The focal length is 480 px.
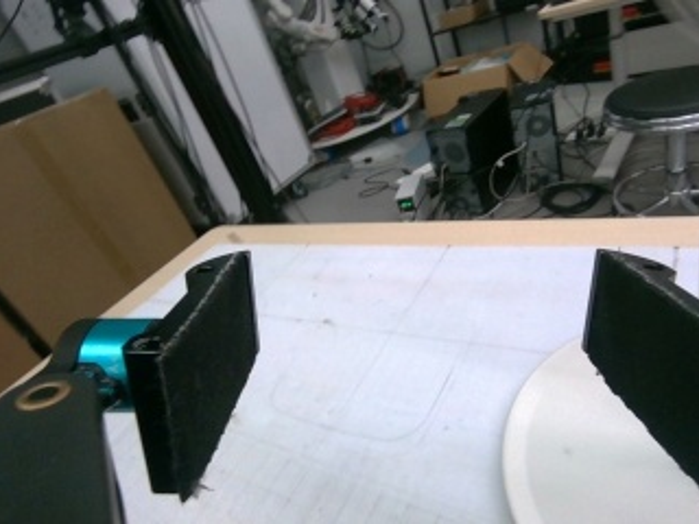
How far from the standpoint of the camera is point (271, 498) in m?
0.313

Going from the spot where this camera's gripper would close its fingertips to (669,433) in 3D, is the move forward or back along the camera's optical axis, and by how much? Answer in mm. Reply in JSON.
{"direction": "back", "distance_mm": 40}

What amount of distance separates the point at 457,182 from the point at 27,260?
154.7cm

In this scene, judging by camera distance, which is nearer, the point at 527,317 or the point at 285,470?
the point at 285,470

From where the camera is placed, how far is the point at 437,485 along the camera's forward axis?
0.276 m

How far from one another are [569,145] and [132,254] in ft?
6.093

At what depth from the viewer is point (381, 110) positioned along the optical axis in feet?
9.327

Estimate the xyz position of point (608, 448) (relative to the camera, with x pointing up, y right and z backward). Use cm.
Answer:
(-9.8, 13.6, -24.3)

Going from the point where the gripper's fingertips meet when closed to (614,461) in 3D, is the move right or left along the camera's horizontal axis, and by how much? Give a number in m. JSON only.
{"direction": "right", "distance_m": 0.122}

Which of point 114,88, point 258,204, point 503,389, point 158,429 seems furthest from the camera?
point 114,88

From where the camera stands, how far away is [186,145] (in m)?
1.336

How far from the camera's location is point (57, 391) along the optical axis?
63 millimetres

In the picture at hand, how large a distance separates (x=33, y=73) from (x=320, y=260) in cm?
103.0

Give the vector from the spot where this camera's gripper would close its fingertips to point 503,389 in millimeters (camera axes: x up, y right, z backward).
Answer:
(-79, 90, -202)

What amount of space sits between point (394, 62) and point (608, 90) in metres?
1.480

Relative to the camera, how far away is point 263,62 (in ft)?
7.773

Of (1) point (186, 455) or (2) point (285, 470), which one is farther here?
(2) point (285, 470)

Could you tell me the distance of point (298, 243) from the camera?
2.156 ft

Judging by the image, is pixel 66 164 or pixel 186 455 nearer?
pixel 186 455

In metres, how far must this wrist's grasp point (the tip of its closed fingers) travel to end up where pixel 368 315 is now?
0.332

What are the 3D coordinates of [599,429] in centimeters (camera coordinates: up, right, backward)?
(-9.2, 13.7, -25.3)

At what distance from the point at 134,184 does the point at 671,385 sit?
2.177 metres

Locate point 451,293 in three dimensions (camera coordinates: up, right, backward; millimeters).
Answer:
(-28, 91, -421)

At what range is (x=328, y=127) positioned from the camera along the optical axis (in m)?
2.896

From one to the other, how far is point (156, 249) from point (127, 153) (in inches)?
16.18

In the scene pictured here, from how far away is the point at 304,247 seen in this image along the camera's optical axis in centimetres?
60.5

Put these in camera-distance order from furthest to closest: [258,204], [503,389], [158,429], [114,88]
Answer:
[114,88] → [258,204] → [503,389] → [158,429]
